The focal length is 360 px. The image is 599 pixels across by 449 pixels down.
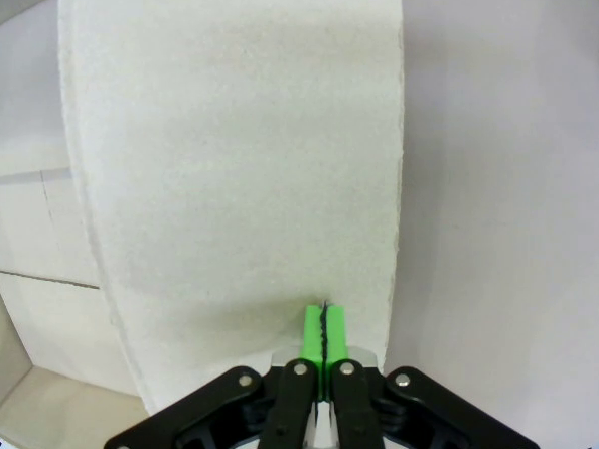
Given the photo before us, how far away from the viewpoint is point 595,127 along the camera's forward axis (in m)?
0.163

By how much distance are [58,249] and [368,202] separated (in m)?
0.243

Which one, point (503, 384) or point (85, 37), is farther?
point (503, 384)

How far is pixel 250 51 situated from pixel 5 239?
0.292 meters

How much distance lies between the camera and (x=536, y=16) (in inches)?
5.80

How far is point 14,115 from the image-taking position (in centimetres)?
20.1

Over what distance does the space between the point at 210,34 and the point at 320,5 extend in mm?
37

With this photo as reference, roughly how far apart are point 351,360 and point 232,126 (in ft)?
0.281

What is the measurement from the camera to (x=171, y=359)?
14.7 centimetres

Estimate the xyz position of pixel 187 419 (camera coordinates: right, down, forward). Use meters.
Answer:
(-0.030, 0.052, 0.083)

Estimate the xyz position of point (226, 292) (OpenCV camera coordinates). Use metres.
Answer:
(-0.029, 0.027, 0.139)

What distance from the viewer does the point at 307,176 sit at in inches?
4.97

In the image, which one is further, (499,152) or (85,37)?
(499,152)

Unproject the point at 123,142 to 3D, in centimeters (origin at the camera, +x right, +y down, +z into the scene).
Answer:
(-6.1, -2.8, 11.2)

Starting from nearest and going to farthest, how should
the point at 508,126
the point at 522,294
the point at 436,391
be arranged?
the point at 436,391 < the point at 508,126 < the point at 522,294

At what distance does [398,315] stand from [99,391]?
11.50 inches

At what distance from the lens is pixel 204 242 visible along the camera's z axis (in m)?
0.130

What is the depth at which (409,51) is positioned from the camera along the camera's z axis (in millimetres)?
168

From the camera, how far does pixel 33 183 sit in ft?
0.727

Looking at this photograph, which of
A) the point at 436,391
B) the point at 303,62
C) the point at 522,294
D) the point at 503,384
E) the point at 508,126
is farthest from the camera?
the point at 503,384

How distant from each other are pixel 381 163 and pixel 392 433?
0.091 metres

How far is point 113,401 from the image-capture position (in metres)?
0.283

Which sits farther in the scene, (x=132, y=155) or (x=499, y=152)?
(x=499, y=152)
